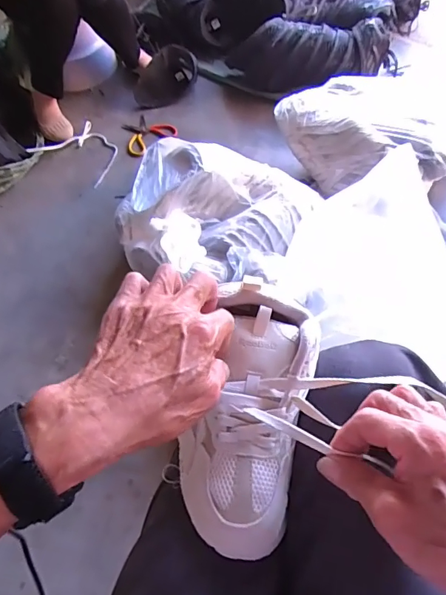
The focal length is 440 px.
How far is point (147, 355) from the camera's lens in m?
0.274

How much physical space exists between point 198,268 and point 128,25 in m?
0.923

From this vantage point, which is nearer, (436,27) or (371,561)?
(371,561)

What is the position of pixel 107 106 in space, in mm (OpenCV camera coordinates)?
(-384, -633, 1460)

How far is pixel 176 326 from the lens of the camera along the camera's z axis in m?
0.288

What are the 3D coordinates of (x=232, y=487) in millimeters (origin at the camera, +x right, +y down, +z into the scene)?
(7, 145, 337)

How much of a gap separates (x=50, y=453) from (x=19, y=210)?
1104 mm

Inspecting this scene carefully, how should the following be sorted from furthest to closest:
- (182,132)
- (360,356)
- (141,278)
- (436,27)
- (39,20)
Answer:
1. (436,27)
2. (182,132)
3. (39,20)
4. (360,356)
5. (141,278)

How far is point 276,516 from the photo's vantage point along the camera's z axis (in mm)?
347

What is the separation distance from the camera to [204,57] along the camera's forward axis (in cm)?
154.3

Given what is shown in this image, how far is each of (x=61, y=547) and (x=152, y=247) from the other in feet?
1.898

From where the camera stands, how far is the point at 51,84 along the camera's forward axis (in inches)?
51.98

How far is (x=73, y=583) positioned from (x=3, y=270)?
728 mm

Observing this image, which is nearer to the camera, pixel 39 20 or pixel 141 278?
pixel 141 278

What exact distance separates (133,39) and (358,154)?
0.867m

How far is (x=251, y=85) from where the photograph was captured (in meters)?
1.373

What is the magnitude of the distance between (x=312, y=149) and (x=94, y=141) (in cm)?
69.0

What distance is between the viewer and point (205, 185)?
96.0cm

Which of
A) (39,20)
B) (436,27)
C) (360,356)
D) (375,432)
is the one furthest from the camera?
(436,27)

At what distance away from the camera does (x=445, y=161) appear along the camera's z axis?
1047 millimetres

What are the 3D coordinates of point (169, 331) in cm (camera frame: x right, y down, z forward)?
(-3.5, 2.2, 28.6)

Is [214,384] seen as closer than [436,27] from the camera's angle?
Yes

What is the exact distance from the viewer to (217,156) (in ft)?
3.249
